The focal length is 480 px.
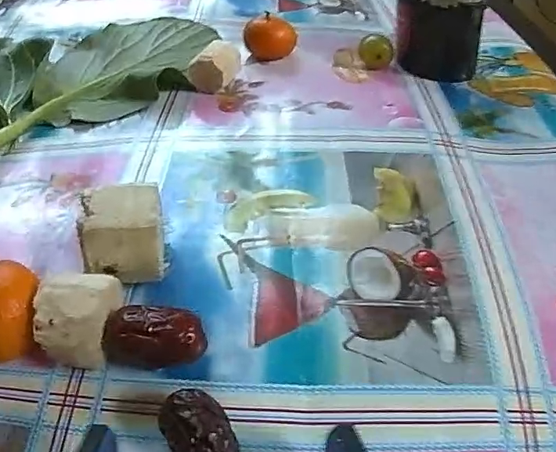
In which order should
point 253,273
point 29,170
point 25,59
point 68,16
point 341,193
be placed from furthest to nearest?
point 68,16
point 25,59
point 29,170
point 341,193
point 253,273

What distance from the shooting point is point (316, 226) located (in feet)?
0.61

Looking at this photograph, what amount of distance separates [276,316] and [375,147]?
0.11m

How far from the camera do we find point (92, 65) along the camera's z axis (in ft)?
0.94

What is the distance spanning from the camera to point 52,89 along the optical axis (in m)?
0.27

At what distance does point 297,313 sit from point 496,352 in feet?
0.22

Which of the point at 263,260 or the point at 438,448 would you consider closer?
the point at 438,448

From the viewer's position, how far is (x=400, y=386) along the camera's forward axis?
0.14 meters

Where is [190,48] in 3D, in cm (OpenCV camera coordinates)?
(-5.4, -11.9, 30.1)

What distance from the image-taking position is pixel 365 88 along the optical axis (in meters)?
0.27

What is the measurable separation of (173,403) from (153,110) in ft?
0.60

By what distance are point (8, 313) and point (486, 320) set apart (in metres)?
0.16

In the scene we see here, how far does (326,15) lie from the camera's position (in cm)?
34.4

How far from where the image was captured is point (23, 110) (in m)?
0.26

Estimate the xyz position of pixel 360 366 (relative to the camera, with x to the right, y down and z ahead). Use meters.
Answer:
(0.026, 0.042, 0.142)

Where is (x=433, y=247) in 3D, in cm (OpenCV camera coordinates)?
(5.9, 0.6, 17.7)

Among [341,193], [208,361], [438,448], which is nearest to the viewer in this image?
[438,448]

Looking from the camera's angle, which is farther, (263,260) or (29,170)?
(29,170)

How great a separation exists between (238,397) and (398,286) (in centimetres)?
6.8

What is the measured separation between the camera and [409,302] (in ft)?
0.52

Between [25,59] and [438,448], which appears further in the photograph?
[25,59]

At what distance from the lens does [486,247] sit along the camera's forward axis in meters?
0.18

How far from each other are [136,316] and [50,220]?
0.09 metres
